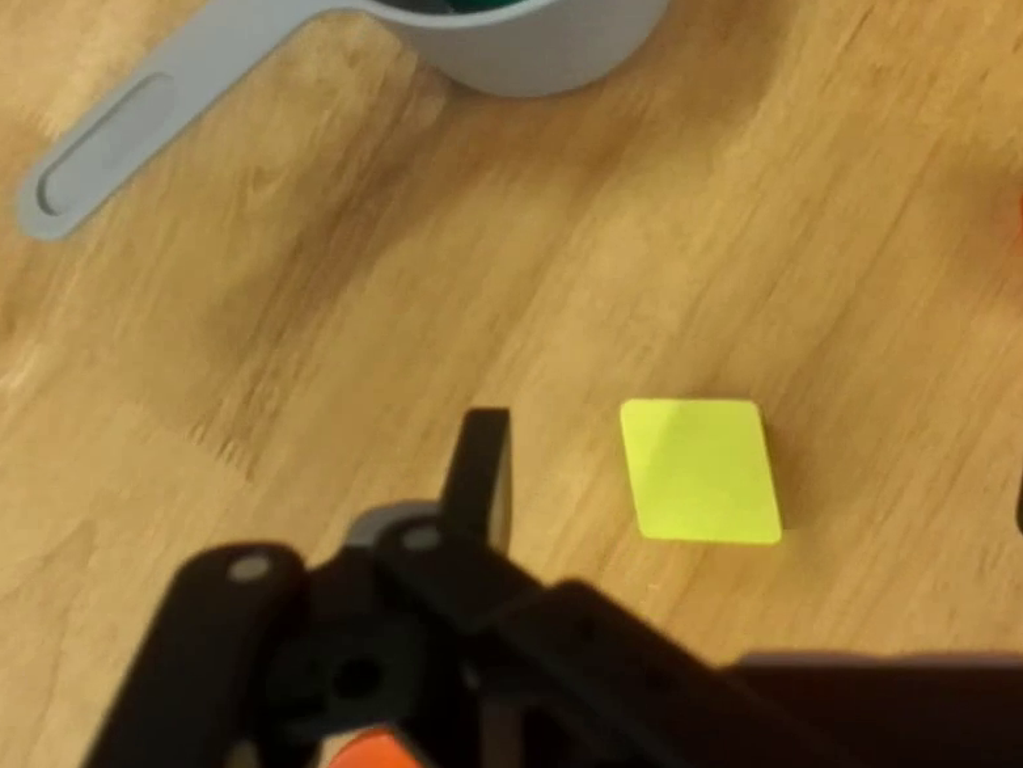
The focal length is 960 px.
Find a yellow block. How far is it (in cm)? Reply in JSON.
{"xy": [702, 482], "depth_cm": 19.2}
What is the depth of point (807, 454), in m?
0.222
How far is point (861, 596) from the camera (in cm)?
21.6
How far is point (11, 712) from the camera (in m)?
0.255
